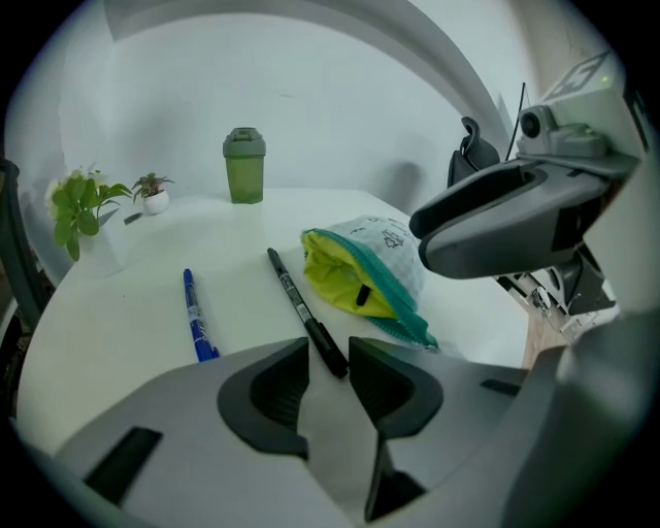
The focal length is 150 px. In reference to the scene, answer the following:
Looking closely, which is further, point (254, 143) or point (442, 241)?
point (254, 143)

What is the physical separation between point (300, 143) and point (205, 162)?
30.5cm

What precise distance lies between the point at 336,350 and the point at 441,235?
0.326 ft

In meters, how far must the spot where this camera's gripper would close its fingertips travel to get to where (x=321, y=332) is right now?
0.015

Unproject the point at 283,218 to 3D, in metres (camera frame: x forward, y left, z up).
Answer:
(0.276, 0.086, 0.081)

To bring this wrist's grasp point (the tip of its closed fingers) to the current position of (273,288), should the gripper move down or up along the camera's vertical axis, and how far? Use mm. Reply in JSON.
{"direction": "up", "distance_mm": 26}

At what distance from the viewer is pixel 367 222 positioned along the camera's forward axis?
17.3 cm

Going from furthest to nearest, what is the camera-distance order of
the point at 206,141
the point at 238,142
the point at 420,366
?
the point at 206,141 > the point at 238,142 > the point at 420,366

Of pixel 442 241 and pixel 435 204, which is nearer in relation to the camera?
pixel 442 241

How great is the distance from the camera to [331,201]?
0.394 meters

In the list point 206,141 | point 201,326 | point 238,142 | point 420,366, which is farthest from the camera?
point 206,141

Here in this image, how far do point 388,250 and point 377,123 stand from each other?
0.631 metres

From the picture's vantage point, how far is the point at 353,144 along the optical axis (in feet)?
1.629

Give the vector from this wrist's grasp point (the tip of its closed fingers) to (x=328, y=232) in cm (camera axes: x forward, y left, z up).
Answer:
(2.6, 0.9, 7.9)

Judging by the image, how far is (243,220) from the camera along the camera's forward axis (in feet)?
0.824

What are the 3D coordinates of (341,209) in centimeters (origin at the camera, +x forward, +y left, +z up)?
(35.4, -2.9, 12.2)

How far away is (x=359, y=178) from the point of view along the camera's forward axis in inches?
23.63

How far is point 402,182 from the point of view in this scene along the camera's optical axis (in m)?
0.692

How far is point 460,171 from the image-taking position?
0.369 m

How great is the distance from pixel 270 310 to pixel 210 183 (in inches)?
20.05

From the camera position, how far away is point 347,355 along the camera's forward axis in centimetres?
11.2

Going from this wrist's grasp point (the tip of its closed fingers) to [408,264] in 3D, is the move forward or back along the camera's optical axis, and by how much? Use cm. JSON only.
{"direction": "forward", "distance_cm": 2.5}

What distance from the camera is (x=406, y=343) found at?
12.6 centimetres

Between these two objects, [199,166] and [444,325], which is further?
[199,166]

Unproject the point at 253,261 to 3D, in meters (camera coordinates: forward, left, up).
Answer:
(0.177, 0.092, 0.000)

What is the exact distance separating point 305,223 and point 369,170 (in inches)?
19.55

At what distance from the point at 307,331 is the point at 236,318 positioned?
0.208 feet
